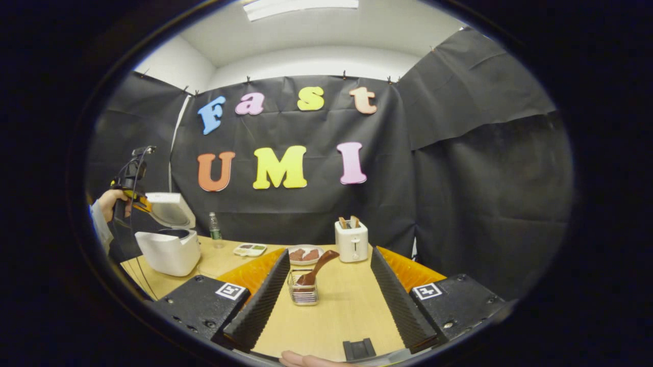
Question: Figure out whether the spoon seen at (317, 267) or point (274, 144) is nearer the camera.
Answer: The spoon seen at (317, 267) sits closer.

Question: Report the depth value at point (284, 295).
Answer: I'd say 14.9 inches.

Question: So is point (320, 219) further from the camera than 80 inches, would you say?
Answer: No.

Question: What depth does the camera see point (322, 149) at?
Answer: 41.4 inches, roughly.

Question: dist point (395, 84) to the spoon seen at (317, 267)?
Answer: The distance is about 62.6 inches.

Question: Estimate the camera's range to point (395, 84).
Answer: It's roughly 42.8 inches from the lens.

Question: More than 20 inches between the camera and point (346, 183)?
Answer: Yes.

